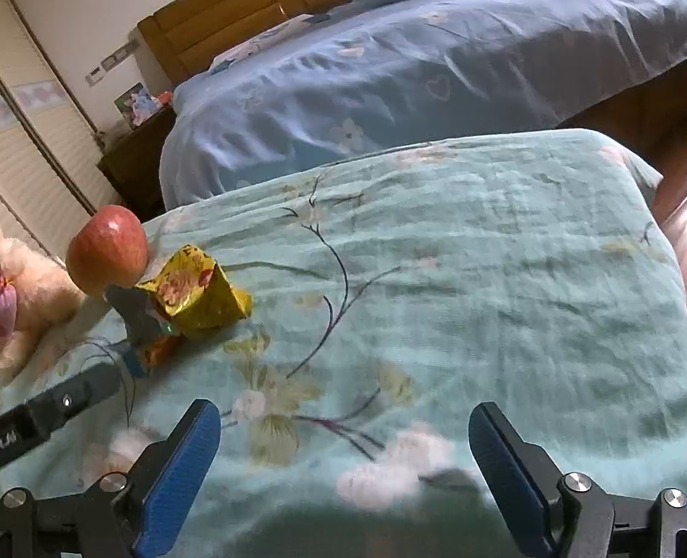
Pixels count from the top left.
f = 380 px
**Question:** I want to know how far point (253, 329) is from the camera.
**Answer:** 21.6 cm

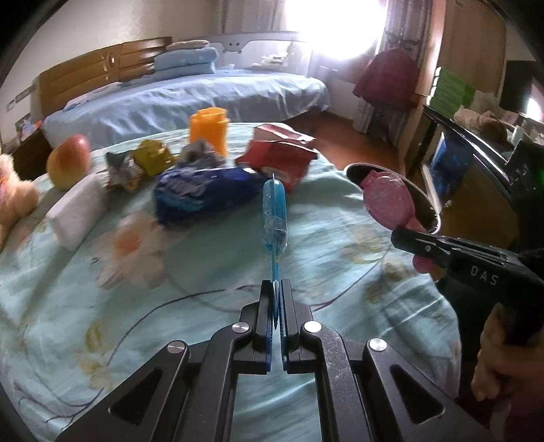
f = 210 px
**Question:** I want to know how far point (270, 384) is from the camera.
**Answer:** 10.8 cm

